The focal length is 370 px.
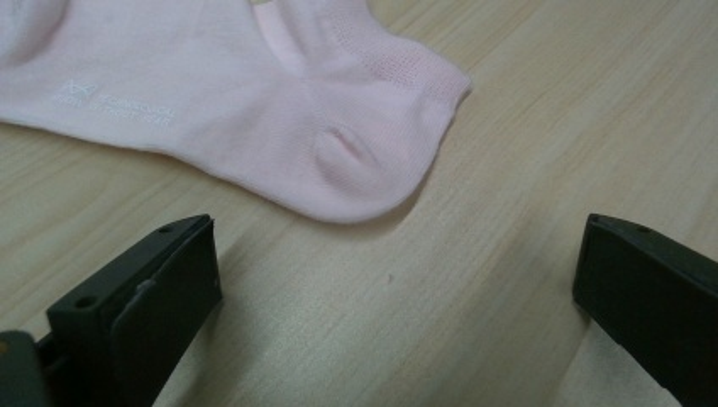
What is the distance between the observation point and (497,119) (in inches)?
4.89

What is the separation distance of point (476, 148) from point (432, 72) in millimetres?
33

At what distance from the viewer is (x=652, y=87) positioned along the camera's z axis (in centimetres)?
13.1

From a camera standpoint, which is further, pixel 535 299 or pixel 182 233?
pixel 535 299

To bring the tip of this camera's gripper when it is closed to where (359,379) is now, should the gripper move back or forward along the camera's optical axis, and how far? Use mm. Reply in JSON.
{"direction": "back", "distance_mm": 24}

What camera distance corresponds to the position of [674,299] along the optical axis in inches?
2.49

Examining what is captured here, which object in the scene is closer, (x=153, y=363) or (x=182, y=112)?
(x=153, y=363)

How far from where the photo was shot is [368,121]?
11.9 cm

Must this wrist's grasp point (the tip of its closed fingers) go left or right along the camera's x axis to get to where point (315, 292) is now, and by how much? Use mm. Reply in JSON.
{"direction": "left", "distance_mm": 21}

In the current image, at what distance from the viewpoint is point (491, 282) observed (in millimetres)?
100

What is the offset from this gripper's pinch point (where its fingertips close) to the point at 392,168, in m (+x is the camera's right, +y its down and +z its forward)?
(0.001, -0.018, 0.002)

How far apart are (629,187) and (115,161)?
161 millimetres

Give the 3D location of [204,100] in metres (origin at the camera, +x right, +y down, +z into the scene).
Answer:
(-0.052, -0.035, 0.123)

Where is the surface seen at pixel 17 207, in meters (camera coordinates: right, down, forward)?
(-0.102, 0.001, 0.109)

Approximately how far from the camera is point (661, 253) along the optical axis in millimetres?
67

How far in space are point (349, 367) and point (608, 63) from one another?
140 mm

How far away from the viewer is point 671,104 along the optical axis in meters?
0.127

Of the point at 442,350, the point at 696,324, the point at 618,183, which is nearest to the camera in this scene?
the point at 696,324

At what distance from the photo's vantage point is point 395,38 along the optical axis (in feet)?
0.438

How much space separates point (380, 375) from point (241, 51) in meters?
0.120

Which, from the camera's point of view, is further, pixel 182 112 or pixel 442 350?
pixel 182 112

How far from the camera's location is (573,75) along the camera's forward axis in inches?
5.24

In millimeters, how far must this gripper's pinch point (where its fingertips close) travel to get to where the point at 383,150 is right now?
25

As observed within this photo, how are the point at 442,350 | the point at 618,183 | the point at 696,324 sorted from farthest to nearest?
the point at 618,183
the point at 442,350
the point at 696,324

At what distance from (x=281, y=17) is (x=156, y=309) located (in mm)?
124

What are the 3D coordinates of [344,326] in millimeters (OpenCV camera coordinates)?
(-4, 32, 95)

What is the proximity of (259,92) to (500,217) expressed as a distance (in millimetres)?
87
